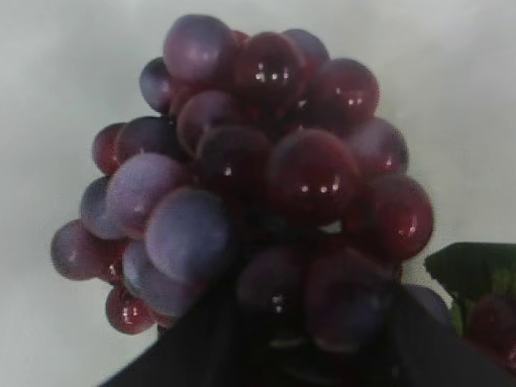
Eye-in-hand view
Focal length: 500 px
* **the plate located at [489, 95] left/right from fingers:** Right: 7.0 cm.
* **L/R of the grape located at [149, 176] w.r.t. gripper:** Left.
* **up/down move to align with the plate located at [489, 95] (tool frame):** Up: 2.8 cm.
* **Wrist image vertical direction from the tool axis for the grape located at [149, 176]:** Up.
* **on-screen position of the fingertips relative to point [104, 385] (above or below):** Above.
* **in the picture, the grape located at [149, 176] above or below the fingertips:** Above.
